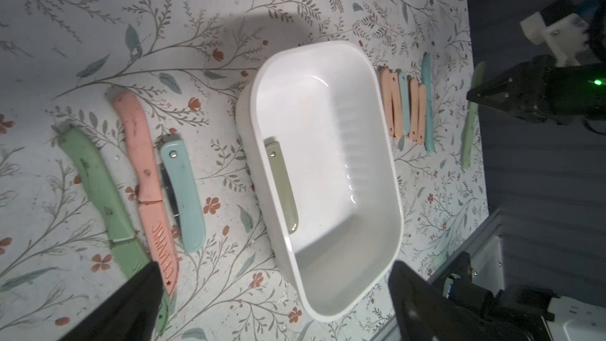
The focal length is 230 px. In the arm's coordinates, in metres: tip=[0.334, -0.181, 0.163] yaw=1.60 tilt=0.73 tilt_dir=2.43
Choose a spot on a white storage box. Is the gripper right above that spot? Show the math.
White storage box: at (331, 149)
Going straight down, the gripper lands at: (196, 207)
Offset right in the image: about 0.172 m
Offset up in the image: about 0.050 m
Image right, in the arm's axes = (cos(yaw), sin(yaw)) = (cos(1.60), sin(1.60)) = (-0.029, 1.000)
Image up, in the arm's axes = (-sin(yaw), cos(yaw)) = (-1.000, -0.029)
Move = offset right * image right + offset up * image up = 0.172 * (-0.029, 1.000) + 0.050 * (-1.000, -0.029) = (-0.055, 0.171) m
Goal = tip + move = (0.334, -0.181) + (-0.055, 0.171) = (0.279, -0.010) m
Length of the move = sqrt((-0.055)^2 + 0.171^2) = 0.180 m
Lined up (within 0.02 m)? 0.180 >= 0.02, so no
